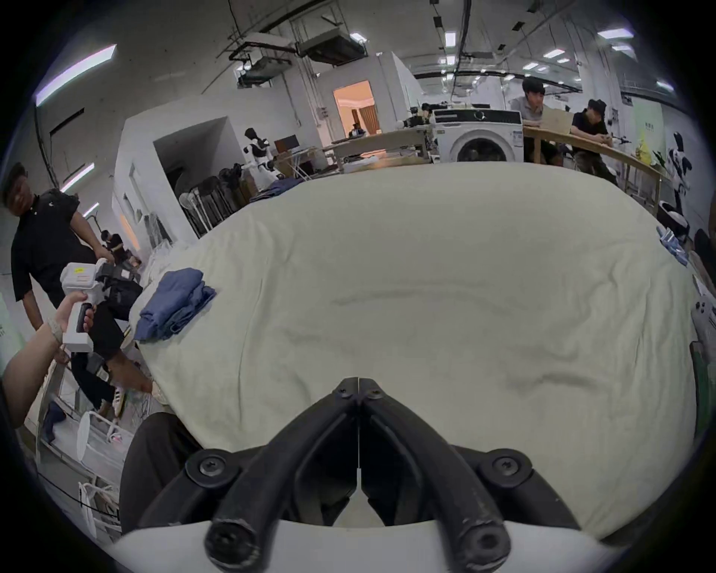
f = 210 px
Determine the distance from pixel (267,115) to pixel (513,370). Give it in meters.
About 6.43 m
Depth ordering question: pixel (513,370) in front of pixel (213,211) relative to the camera?
Yes
Give the depth of pixel (282,143) relative to the camera. Give it in meters.
About 4.28 m
Find the depth of pixel (512,137). Give it in meters.
About 0.86 m
Checking: how far is pixel (259,116) from my camera right now? Give it in meters.
About 3.81 m
Can you tell if pixel (267,115) is more than 1.6 m away from the camera?
Yes
Quick one: depth of pixel (226,160)? Give it in meters.
About 3.94 m
Please determine how far apart pixel (226,160) and pixel (213,211) are. Give it in meters.
About 1.45 m
